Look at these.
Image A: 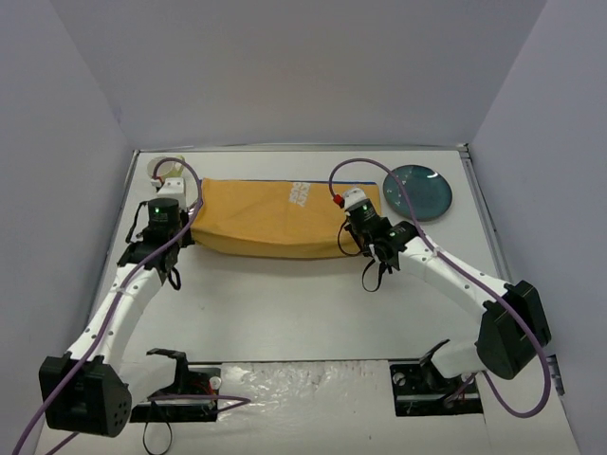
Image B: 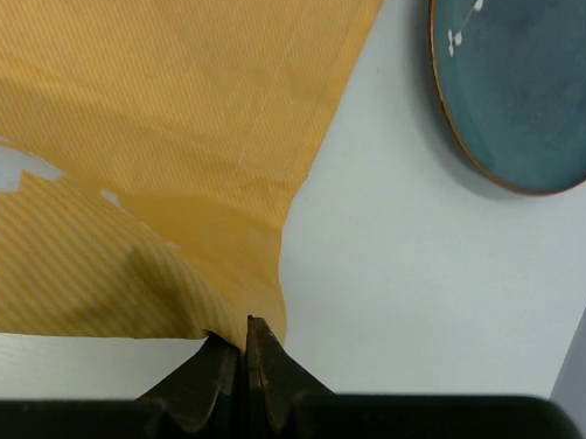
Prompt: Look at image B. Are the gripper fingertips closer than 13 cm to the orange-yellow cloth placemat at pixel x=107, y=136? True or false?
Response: True

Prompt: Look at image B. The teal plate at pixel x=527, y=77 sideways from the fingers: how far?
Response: Right by 20 cm

